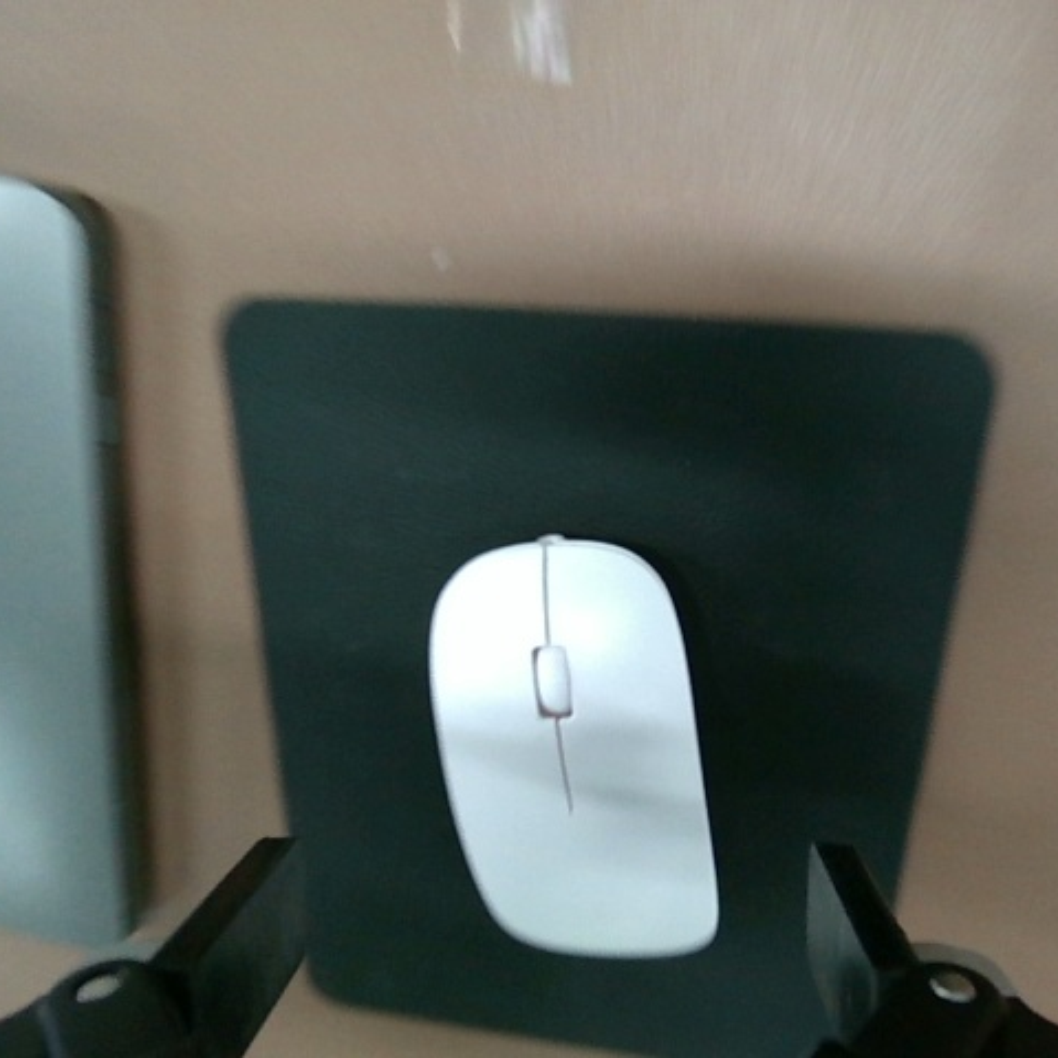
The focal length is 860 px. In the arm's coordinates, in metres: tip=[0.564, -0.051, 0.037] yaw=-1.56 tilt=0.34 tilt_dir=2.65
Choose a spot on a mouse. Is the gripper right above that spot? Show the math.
Mouse: pixel (558, 666)
Going straight down, the gripper lands at: (592, 755)
Gap right in the picture ≈ -0.008 m
Gap up in the picture ≈ 0.021 m
Picture right, in the arm's axes = (cos(yaw), sin(yaw)) = (cos(-1.56), sin(-1.56)) = (0.011, -1.000)
Picture up, in the arm's axes = (-sin(yaw), cos(yaw)) = (1.000, 0.011)
Move = gap right × picture right + gap up × picture up = -0.008 × (0.011, -1.000) + 0.021 × (1.000, 0.011) = (0.021, 0.008) m
New position = tip + move = (0.564, -0.051) + (0.021, 0.008) = (0.585, -0.043) m
Distance to move = √(0.021² + 0.008²) = 0.022 m
Lined up (within 0.02 m)? 0.022 ≥ 0.02, so no
